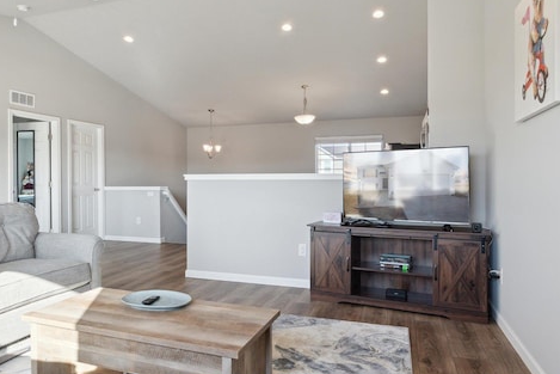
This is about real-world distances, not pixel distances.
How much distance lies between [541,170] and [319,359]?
1.60 m

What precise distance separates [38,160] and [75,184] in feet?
2.29

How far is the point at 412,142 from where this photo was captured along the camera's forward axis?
31.0ft

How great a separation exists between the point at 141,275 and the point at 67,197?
10.1 ft

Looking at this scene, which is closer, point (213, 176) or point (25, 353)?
point (25, 353)

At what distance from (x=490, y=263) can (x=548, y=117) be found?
60.7 inches

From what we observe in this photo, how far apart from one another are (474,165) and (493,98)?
0.62 m

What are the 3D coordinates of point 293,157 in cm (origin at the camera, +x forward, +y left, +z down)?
(1022, -30, -72)

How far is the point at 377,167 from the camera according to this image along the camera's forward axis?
3760mm

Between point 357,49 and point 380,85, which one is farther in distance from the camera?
point 380,85

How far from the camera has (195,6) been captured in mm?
5655

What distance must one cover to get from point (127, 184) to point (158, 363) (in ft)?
23.5

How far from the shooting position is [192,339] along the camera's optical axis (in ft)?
5.12

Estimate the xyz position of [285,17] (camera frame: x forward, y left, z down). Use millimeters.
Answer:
(5779, -70, -2319)

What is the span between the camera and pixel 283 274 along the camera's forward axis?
14.1ft

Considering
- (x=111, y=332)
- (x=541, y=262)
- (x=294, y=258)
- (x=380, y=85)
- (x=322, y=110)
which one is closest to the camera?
(x=111, y=332)

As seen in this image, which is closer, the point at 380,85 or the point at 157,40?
the point at 157,40

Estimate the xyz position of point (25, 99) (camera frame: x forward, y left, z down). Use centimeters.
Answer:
(599, 379, -130)

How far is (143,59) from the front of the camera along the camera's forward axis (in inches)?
280

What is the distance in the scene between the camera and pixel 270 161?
10.4m

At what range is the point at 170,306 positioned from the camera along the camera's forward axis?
189 centimetres

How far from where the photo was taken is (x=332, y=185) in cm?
424

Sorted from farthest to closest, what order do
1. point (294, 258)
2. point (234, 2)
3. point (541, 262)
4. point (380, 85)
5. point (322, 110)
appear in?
point (322, 110), point (380, 85), point (234, 2), point (294, 258), point (541, 262)
